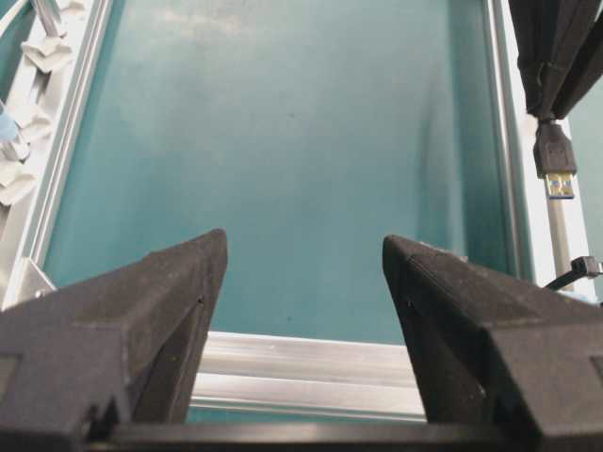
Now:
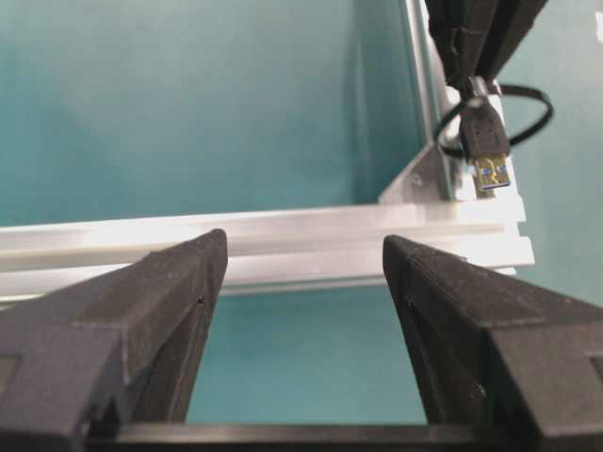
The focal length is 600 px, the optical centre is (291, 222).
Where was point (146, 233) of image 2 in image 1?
[261, 349]
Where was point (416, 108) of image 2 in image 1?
[509, 260]
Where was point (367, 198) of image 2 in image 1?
hidden
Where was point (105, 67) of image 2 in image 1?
[231, 187]
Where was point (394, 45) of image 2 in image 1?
[491, 199]
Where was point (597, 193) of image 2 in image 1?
out of view
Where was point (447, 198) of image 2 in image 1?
hidden
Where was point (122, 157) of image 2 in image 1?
[238, 271]
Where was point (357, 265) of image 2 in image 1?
hidden
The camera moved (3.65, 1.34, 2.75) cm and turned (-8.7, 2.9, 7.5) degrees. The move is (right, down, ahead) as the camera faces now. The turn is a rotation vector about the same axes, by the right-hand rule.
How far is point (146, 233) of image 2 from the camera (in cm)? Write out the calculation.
In image 1: (261, 349)
Lens distortion: small
Corrected for the turn = (261, 349) rotated by (8.7, -2.9, -7.5) degrees = (242, 261)
Disparity in x = 242 − 146 = 96 px
Pixels from centre = 242 − 291 = -49 px
Depth = (focal length × move right − pixels from centre × move ahead) / disparity = (600 × 3.65 − (-49) × 2.75) / 96 = (2190 − (-134.75)) / 96 = 2324.75 / 96 = 24.2 cm
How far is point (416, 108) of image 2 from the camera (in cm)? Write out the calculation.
In image 1: (509, 260)
Lens distortion: small
Corrected for the turn = (509, 260) rotated by (8.7, -2.9, -7.5) degrees = (473, 143)
Disparity in x = 473 − 416 = 57 px
Pixels from centre = 473 − 291 = 182 px
Depth = (focal length × move right − pixels from centre × move ahead) / disparity = (600 × 3.65 − 182 × 2.75) / 57 = (2190 − 500.5) / 57 = 1689.5 / 57 = 29.6 cm
